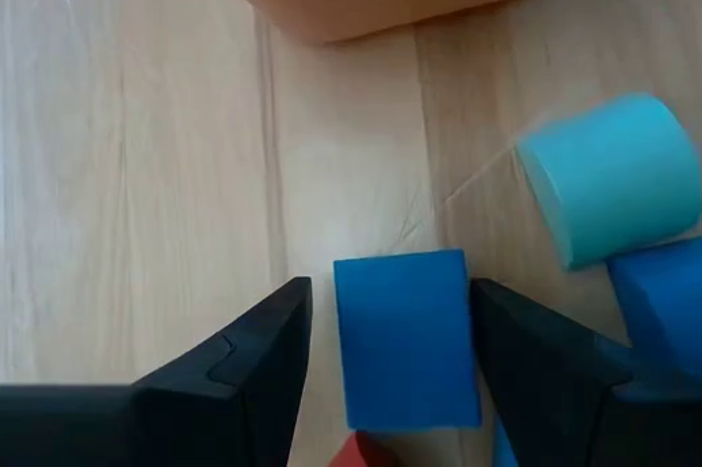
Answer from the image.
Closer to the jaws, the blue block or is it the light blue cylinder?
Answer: the blue block
